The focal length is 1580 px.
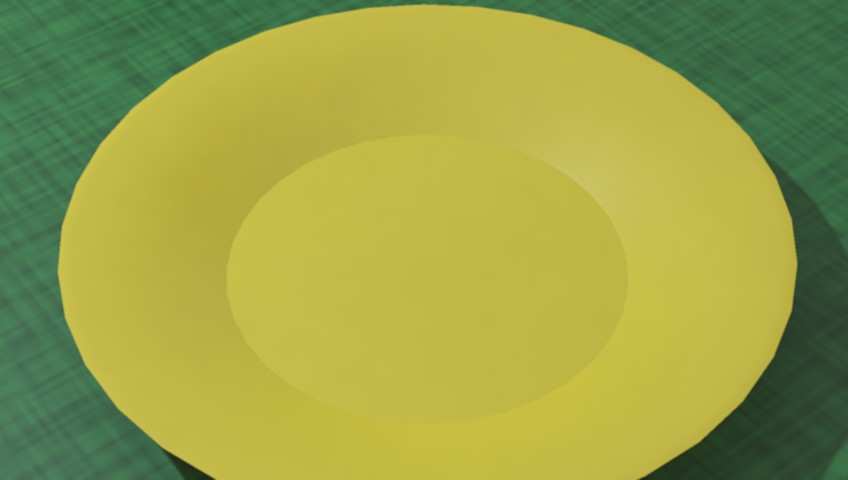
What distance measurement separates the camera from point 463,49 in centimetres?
42.2

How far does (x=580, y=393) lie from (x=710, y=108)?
0.092m

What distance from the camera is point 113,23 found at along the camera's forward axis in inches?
17.90

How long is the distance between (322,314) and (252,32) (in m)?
0.116

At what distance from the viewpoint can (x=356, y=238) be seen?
15.20 inches

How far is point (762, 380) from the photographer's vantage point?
359mm

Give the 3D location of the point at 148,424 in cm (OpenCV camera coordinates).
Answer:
(-5.7, 3.8, 32.7)

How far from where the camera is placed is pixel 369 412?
347 millimetres

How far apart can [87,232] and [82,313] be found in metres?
0.027

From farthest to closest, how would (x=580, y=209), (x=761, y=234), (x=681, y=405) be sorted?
(x=580, y=209), (x=761, y=234), (x=681, y=405)

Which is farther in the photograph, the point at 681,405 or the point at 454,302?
the point at 454,302

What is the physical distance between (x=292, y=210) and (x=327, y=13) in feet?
0.285

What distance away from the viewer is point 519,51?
1.379 feet

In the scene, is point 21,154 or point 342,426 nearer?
point 342,426

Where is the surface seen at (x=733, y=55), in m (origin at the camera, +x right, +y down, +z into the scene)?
(0.087, -0.052, 0.443)

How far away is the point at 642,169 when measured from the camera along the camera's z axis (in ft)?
1.295

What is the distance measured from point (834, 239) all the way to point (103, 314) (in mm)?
178

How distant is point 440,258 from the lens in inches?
15.00

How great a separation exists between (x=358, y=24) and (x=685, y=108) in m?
0.091

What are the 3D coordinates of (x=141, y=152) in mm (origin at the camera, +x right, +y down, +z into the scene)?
(-70, -22, 391)

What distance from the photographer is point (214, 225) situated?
0.386 m

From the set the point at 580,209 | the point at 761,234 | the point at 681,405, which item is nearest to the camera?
the point at 681,405

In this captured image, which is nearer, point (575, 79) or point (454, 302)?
point (454, 302)
